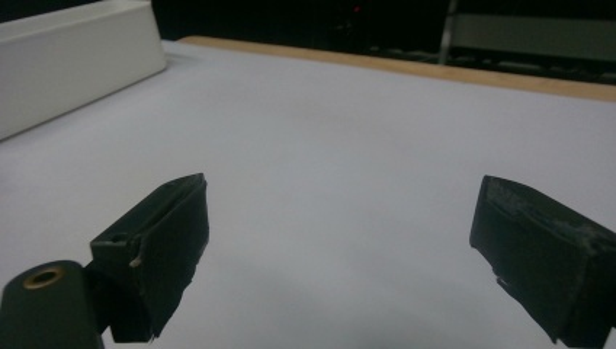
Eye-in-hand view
Query: how far away is the bin located at (74, 60) from the camera in this shot
(A) 20cm (B) 10cm (C) 38cm (D) 5cm
Result: (C)
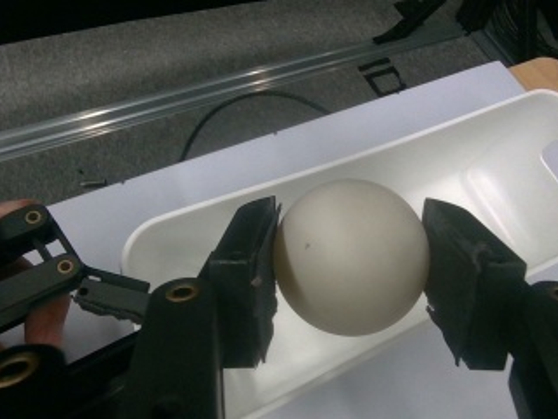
Query: how far away is the pale ball located at (349, 257) from the camera in this shot
(A) 5cm (B) 8cm
Result: (B)
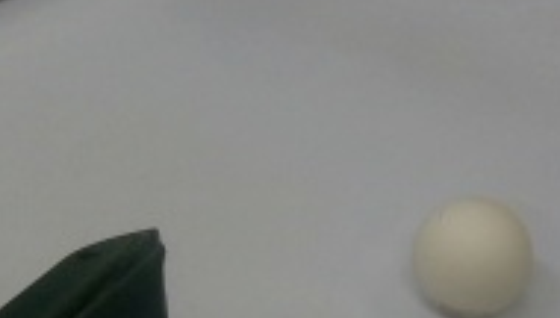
Query: how far away is the surface at (216, 175) from the camera in this shot
(A) 43cm (B) 19cm (C) 29cm
Result: (C)
